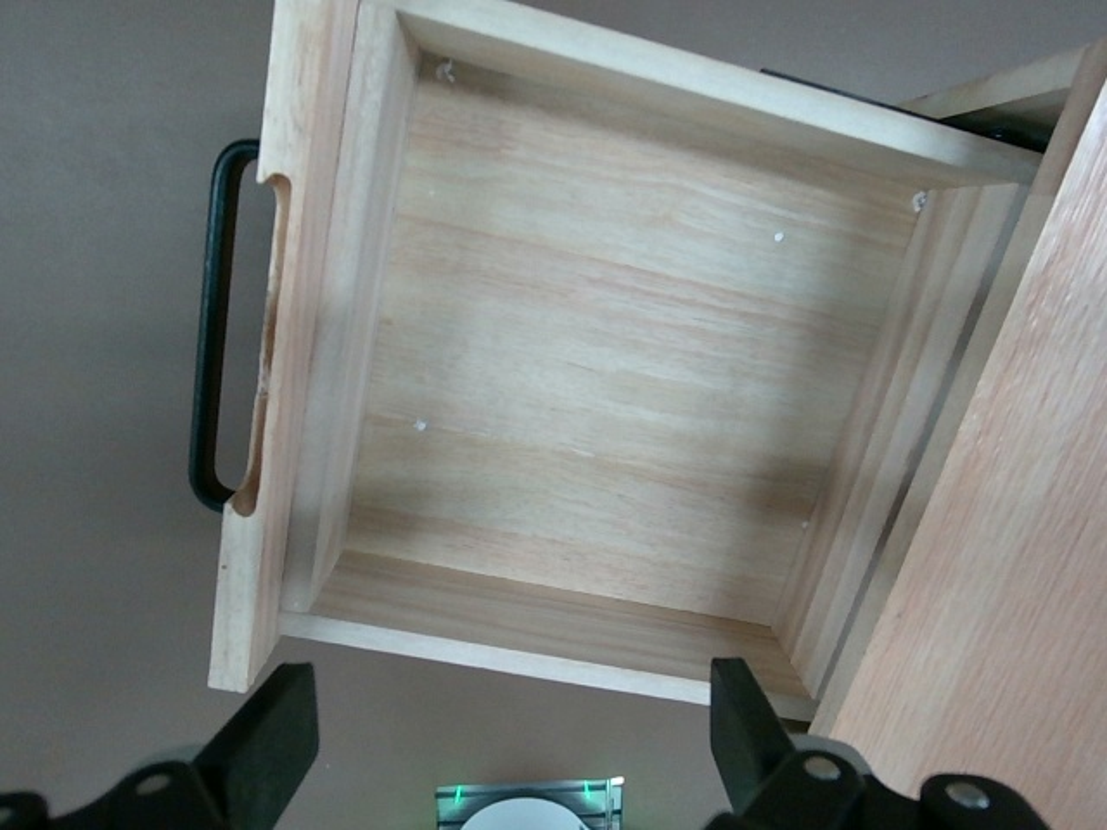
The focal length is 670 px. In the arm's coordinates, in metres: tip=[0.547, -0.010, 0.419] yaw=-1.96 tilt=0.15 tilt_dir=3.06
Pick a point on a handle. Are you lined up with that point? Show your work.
Handle: pixel (232, 163)
Spot straight below the gripper: (514, 402)
Error right in the image ~ -0.109 m
Error up in the image ~ 0.119 m
Image right, in the arm's axes = (cos(yaw), sin(yaw)) = (cos(-1.96), sin(-1.96)) = (-0.379, -0.925)
Image up, in the arm's axes = (-sin(yaw), cos(yaw)) = (0.925, -0.379)
Move = error right * image right + error up * image up = -0.109 * (-0.379, -0.925) + 0.119 * (0.925, -0.379) = (0.151, 0.056) m
New position = tip + move = (0.547, -0.010) + (0.151, 0.056) = (0.698, 0.046) m
Distance to move = sqrt(0.151**2 + 0.056**2) = 0.161 m
Lined up (within 0.02 m)? 0.161 >= 0.02, so no
